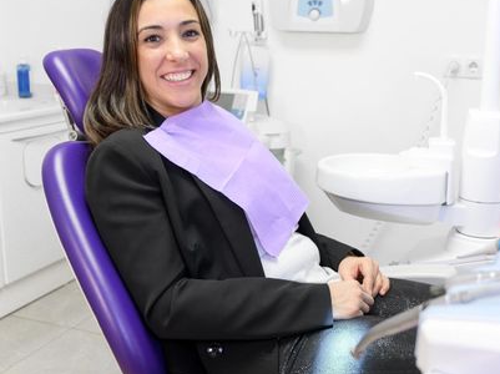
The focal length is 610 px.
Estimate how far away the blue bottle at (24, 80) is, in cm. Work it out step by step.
Edges: (23, 62), (24, 98)
Real size ≈ 14.4 cm
Apparent size = sqrt((24 - 23)^2 + (98 - 62)^2) = 36 px
Depth = focal length * real size / apparent size = 610 * 14.4 / 36 = 244.0 cm
